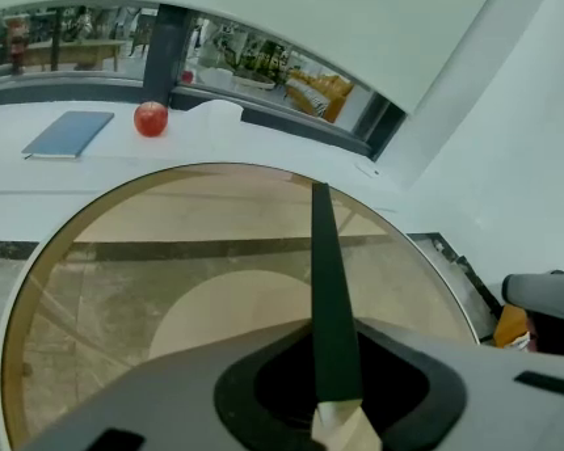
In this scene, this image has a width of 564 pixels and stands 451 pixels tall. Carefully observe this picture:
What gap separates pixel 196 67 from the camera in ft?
2.410

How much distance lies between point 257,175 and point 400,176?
69.9 centimetres

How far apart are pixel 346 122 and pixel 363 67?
553mm

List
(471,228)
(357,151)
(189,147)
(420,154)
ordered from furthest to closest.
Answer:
(471,228)
(357,151)
(420,154)
(189,147)

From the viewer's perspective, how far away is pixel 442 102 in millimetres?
534

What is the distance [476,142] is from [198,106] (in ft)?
3.476

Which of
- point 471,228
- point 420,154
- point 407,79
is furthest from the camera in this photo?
point 471,228

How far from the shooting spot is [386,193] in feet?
2.289

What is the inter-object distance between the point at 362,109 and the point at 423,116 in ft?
1.183

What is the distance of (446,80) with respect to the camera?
1.638ft

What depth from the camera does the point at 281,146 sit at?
24.24 inches

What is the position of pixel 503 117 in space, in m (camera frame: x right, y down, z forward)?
(0.967, -0.519, 0.478)

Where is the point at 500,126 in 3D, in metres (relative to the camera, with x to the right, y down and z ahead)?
(0.997, -0.494, 0.518)

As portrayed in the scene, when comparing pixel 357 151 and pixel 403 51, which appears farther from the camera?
pixel 357 151

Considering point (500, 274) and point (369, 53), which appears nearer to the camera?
point (369, 53)

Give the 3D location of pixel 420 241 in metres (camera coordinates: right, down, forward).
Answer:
(1.046, 0.132, 1.272)

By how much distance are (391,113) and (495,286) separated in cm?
154.3

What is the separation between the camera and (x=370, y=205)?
734 millimetres

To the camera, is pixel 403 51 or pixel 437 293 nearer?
pixel 437 293

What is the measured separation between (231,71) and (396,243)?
963mm

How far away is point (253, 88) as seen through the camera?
0.965 metres

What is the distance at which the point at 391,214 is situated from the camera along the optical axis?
84.0 centimetres

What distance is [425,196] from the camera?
793 millimetres
